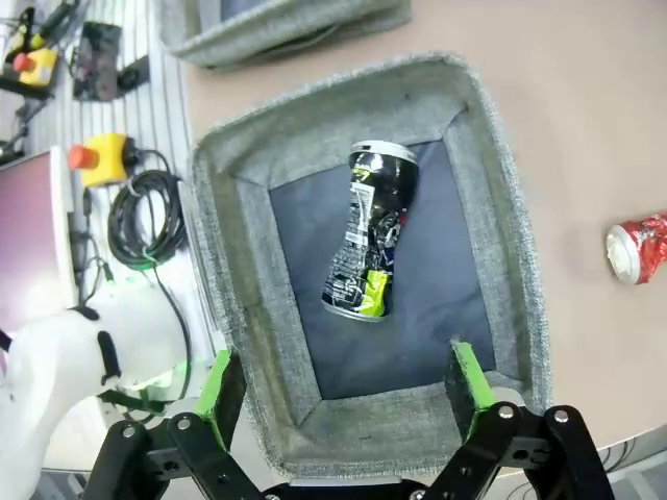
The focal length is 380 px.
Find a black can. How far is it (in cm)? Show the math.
Location: (386, 171)
Edge pixels: (353, 317), (389, 142)
Span in the image = √((389 − 353)² + (317 − 142)²) = 179 px
True span ≈ 12.7 cm
Distance = focal length × true span ÷ span in the image = 380 × 12.7 ÷ 179 = 27.0 cm
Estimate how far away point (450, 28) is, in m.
0.288
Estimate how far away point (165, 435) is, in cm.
9.0
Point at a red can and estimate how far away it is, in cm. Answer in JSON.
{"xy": [636, 242], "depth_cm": 22.7}
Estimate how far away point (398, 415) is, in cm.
30.5
